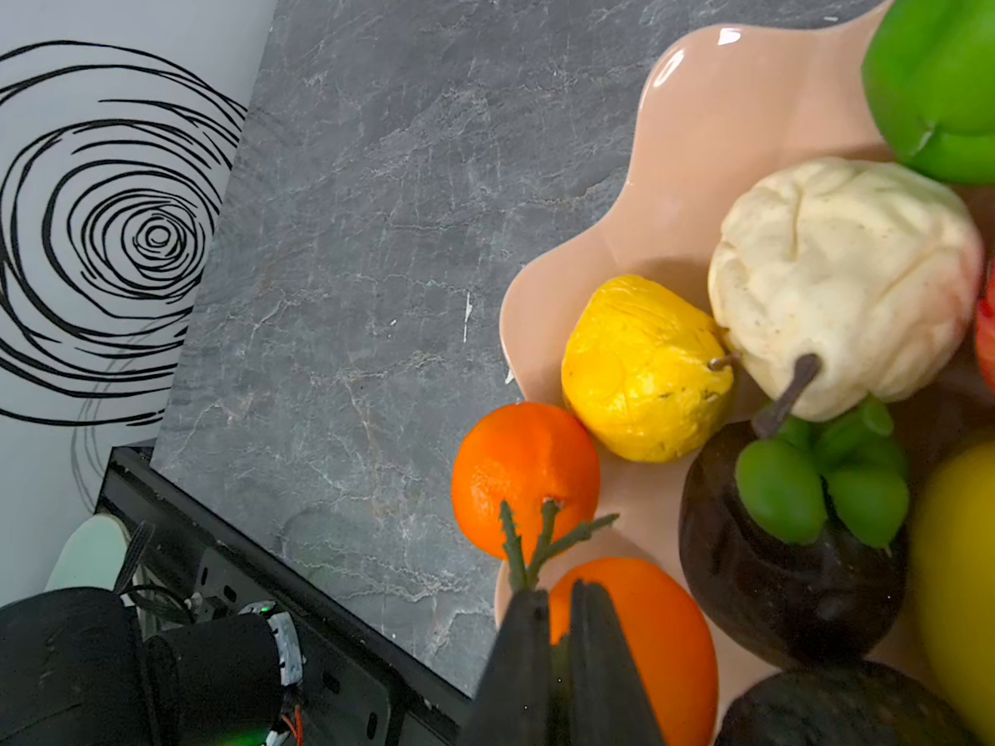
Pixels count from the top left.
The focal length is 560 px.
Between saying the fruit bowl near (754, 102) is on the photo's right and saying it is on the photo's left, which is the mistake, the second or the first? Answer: the second
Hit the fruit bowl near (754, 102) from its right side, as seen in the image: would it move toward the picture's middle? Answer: yes
